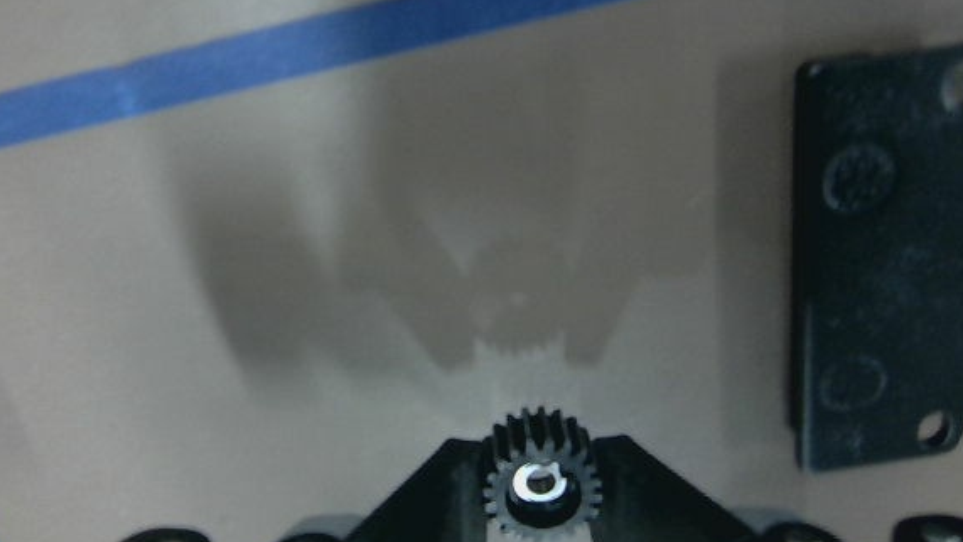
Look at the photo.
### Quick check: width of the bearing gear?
2.0cm

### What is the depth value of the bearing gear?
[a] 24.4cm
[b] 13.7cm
b

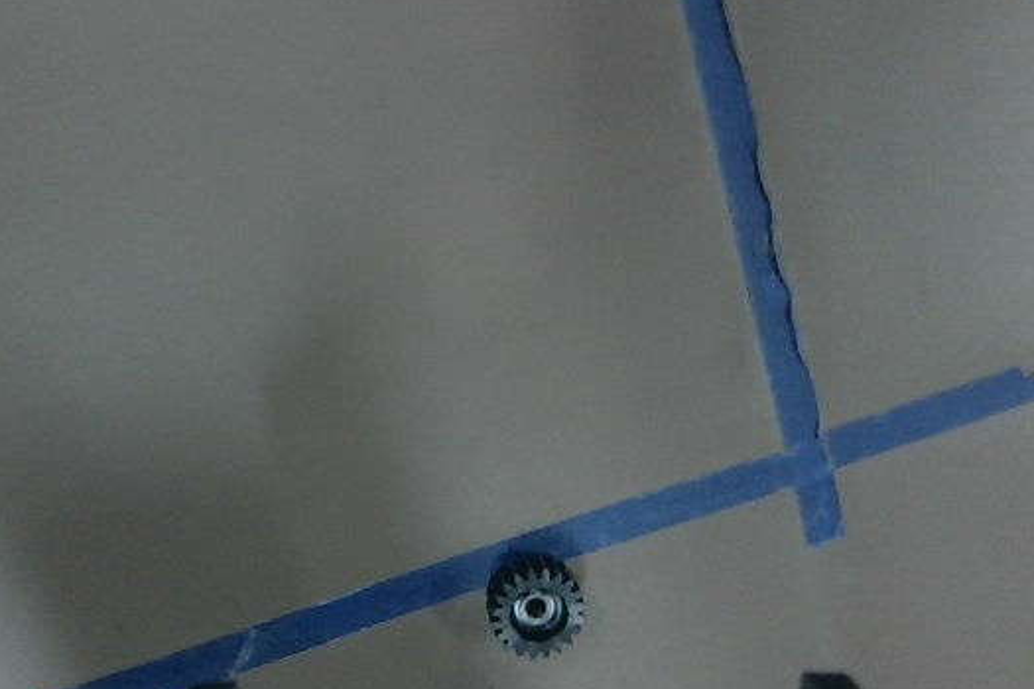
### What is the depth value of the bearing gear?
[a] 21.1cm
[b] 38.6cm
a

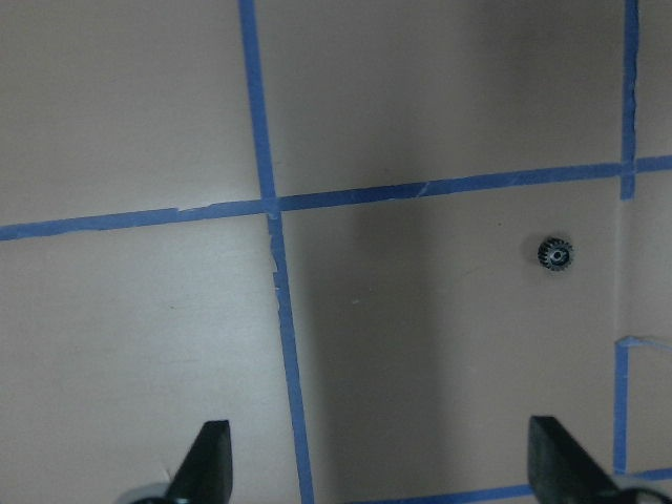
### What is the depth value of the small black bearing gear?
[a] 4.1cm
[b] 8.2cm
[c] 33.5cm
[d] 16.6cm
c

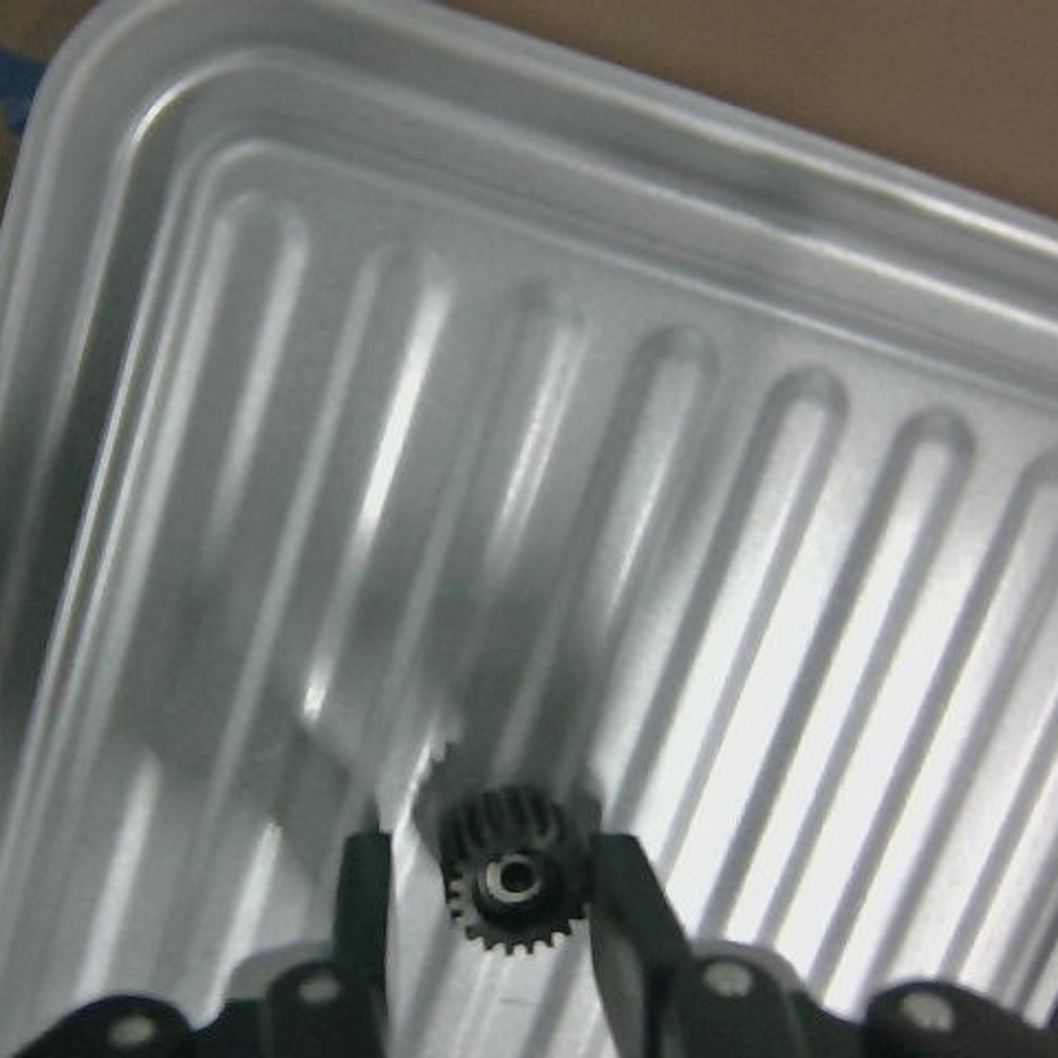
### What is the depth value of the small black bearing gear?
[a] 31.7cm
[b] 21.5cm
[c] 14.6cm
c

